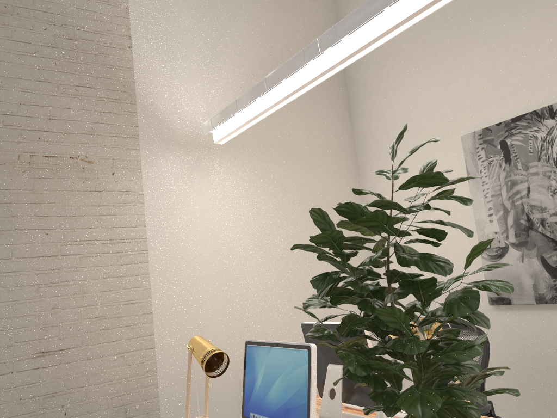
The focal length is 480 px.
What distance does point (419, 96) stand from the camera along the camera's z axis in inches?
147

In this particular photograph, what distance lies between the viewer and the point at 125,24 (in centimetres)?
328

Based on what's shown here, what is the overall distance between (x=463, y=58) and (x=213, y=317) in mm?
2521

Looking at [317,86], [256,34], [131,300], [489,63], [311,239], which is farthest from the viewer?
[317,86]

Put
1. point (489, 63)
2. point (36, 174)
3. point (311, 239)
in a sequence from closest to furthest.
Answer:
point (311, 239)
point (36, 174)
point (489, 63)

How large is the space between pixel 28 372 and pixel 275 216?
1.92m

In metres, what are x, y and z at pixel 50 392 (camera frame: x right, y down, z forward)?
(-1.25, 0.96, 2.65)

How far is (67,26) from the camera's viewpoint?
10.0 ft

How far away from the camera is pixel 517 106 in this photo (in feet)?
10.2

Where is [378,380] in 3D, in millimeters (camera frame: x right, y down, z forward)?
(213, 347, 1024)

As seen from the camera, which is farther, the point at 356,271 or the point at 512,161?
the point at 512,161

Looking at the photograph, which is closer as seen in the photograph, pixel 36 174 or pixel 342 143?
pixel 36 174

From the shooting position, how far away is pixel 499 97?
3.22 m

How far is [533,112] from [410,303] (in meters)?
2.27

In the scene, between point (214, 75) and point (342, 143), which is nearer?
point (214, 75)

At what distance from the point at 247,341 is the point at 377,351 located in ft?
3.65

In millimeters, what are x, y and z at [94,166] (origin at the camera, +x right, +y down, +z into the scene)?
(-1143, -308, 2994)

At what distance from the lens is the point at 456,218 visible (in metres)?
3.50

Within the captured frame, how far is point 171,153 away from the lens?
10.8 ft

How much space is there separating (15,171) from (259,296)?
176 centimetres

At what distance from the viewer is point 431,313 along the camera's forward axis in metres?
1.15

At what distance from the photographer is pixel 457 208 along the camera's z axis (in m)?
3.49

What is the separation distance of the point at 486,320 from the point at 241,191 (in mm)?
2652
